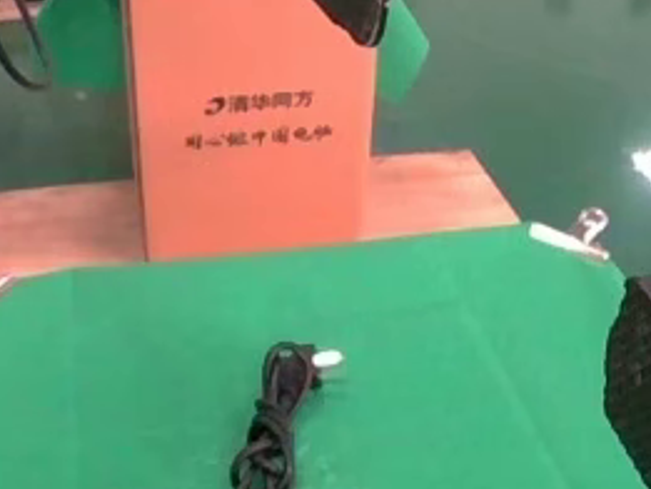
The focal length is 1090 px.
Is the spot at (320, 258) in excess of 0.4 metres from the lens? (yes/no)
yes
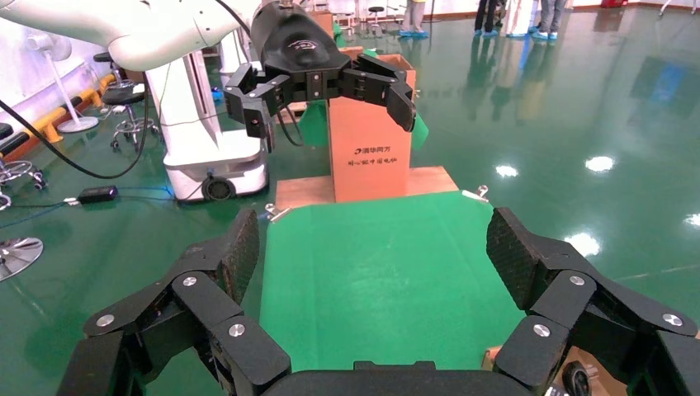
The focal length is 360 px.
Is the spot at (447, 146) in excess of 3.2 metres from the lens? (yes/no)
no
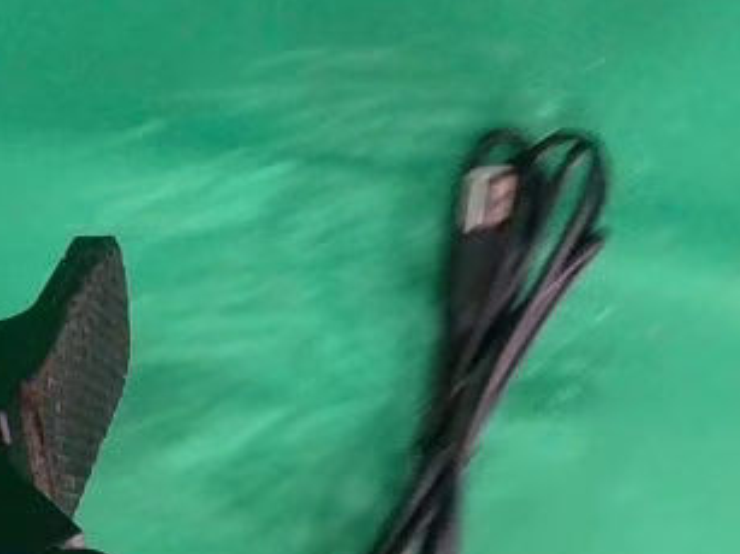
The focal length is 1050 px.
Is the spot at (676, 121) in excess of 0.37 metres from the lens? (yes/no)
no
